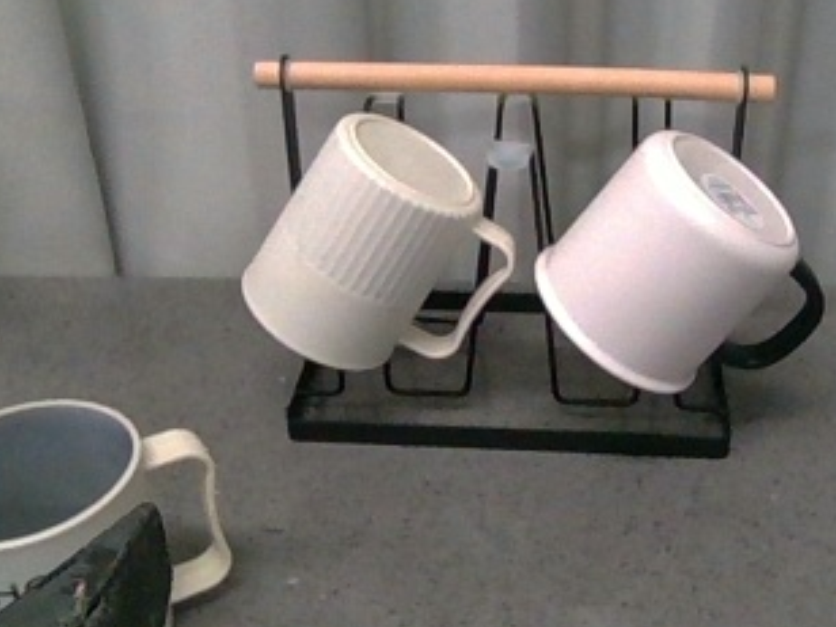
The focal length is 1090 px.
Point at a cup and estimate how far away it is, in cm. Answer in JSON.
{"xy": [384, 207], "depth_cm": 46.7}
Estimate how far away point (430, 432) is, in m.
0.55
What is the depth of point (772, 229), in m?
0.47
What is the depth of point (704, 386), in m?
0.59
